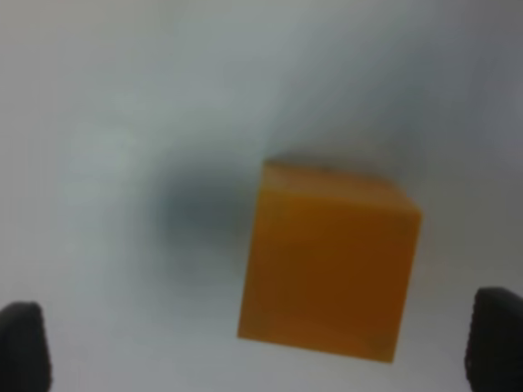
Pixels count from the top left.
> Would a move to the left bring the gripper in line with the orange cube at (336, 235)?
No.
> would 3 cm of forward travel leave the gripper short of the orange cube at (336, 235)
No.
